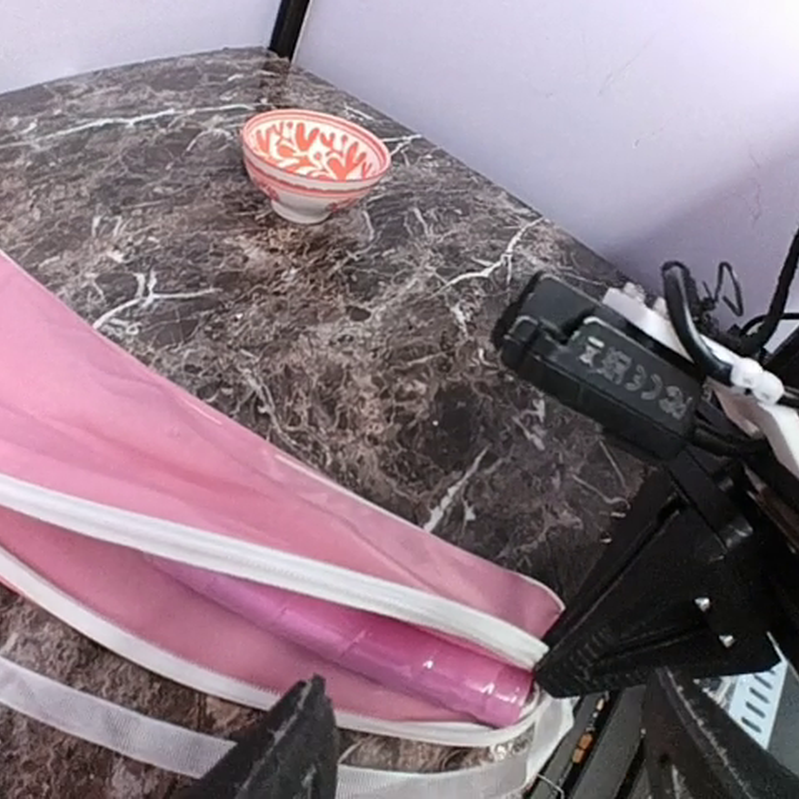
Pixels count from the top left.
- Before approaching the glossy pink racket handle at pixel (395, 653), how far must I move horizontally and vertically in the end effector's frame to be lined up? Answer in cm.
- Move 3.1 centimeters left and 6.7 centimeters down.
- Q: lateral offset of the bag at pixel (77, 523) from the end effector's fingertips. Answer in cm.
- Looks like 12.6 centimeters left.
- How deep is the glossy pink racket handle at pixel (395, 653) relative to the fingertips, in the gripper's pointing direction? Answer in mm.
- That'd be 69 millimeters.
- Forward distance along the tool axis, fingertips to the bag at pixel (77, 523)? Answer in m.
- Close to 0.053 meters.
